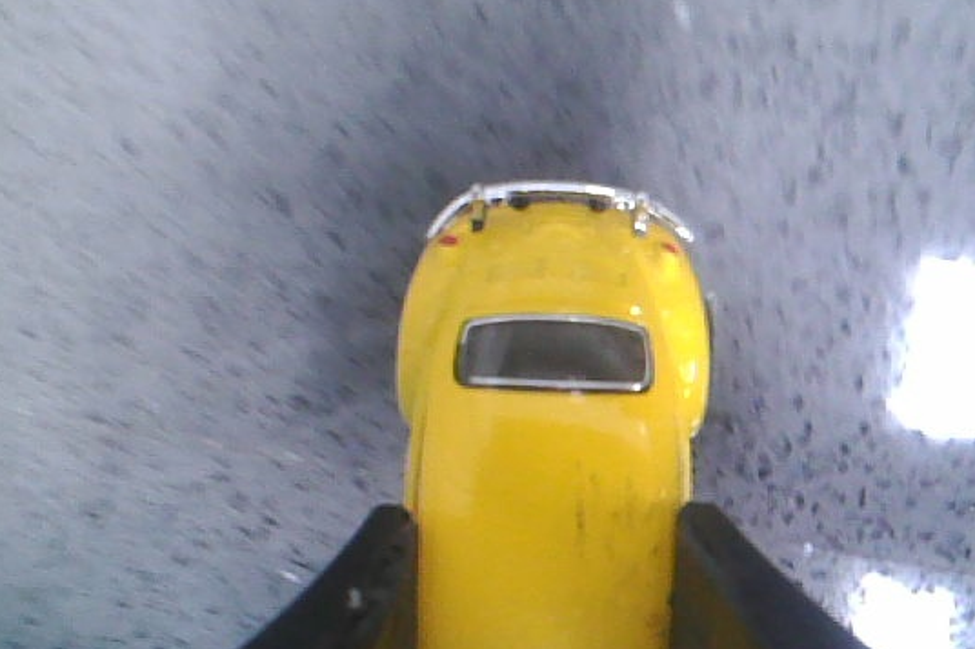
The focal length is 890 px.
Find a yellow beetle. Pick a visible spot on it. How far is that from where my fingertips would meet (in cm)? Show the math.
Where the fingertips would meet: at (540, 616), depth ≈ 11.6 cm
Yellow beetle: at (552, 353), depth ≈ 11.6 cm
Ahead = object depth - fingertip depth = 11.6 - 11.6 = 0.0 cm
Right of the fingertips ≈ 0.2 cm
Down from the fingertips ≈ -3.4 cm
Total distance = sqrt(ahead^2 + right^2 + down^2) = sqrt(0.0^2 + 0.2^2 + (-3.4)^2) = 3.4 cm
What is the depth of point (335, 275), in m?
0.168
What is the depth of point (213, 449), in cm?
17.7
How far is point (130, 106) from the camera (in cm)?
17.3
